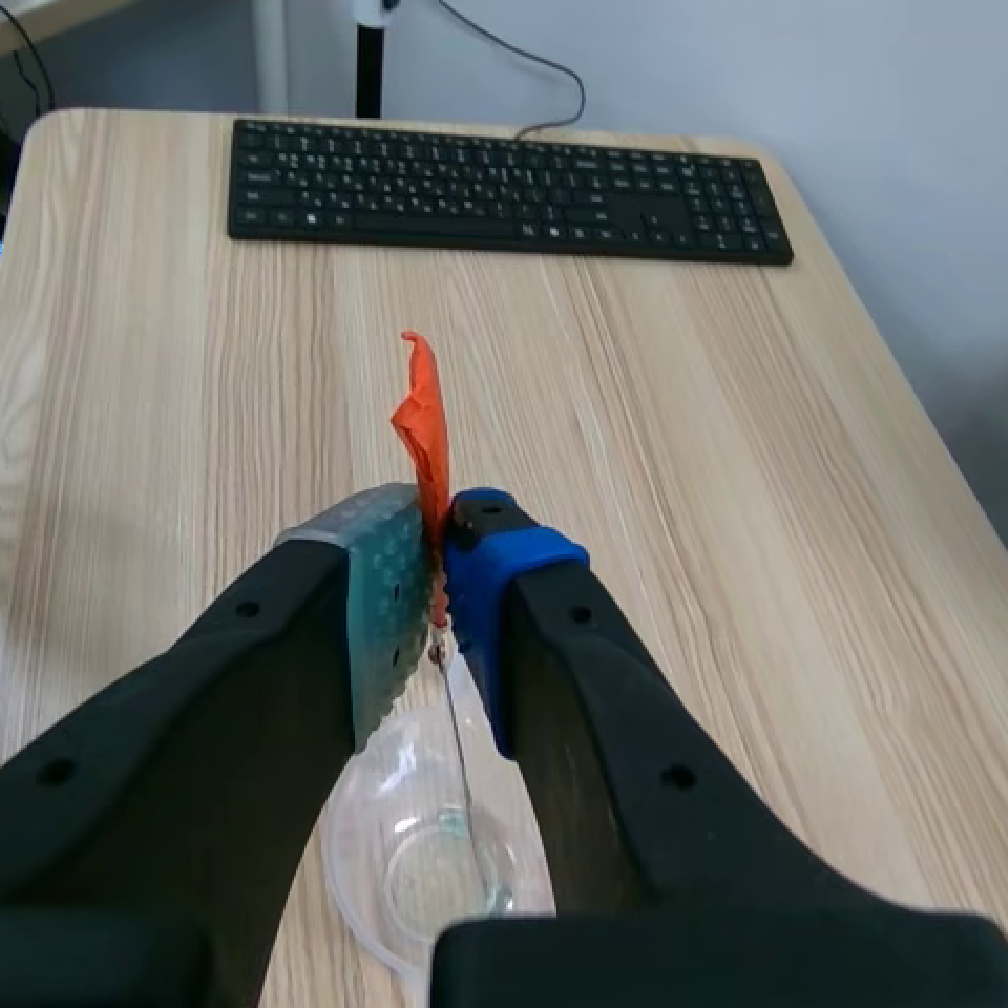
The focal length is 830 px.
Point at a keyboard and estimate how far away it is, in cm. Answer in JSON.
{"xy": [307, 183], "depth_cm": 56.6}
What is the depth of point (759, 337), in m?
0.583
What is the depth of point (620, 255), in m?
0.601
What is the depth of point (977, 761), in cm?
42.9
